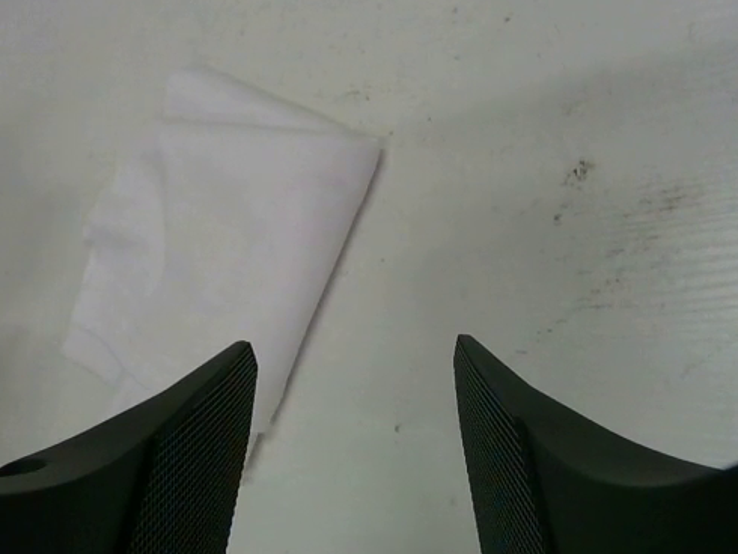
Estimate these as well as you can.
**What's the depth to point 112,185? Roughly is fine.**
34 centimeters

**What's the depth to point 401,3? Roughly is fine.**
27 centimeters

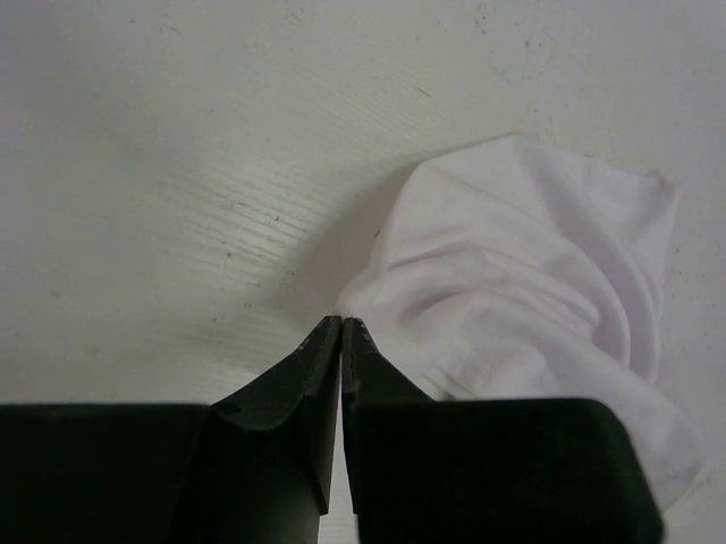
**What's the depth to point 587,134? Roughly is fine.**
32 centimeters

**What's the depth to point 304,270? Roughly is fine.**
22 centimeters

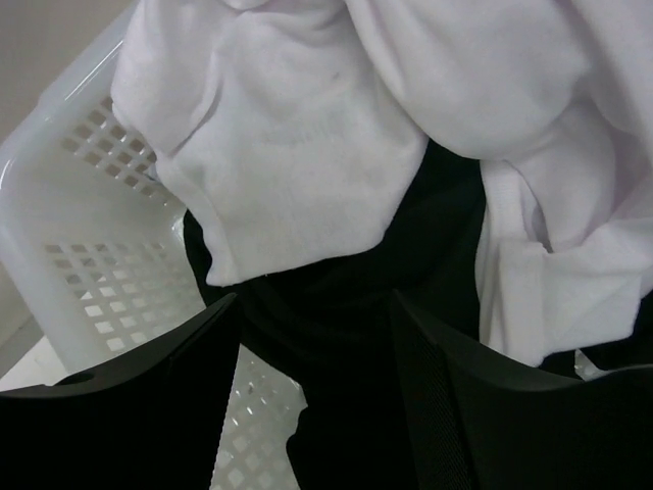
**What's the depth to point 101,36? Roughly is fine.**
19 centimeters

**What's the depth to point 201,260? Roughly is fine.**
25 centimeters

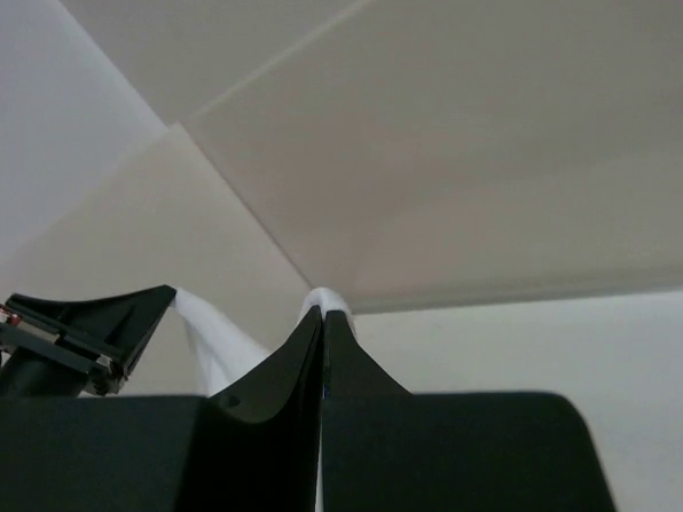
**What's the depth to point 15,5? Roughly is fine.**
74 centimeters

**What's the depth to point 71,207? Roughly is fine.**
76 centimeters

